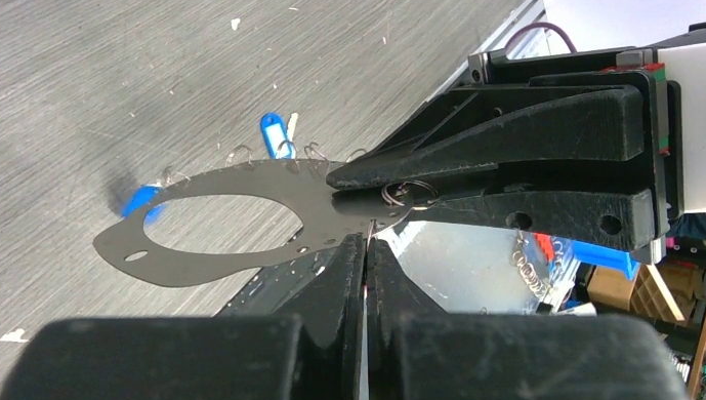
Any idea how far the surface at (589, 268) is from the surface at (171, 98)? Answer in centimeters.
356 cm
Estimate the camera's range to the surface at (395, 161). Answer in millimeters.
181 mm
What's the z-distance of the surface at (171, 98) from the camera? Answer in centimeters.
35 cm
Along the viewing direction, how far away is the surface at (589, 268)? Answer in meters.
3.28 m
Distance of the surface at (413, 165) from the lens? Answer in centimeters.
18 cm
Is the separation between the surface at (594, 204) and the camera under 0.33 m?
yep
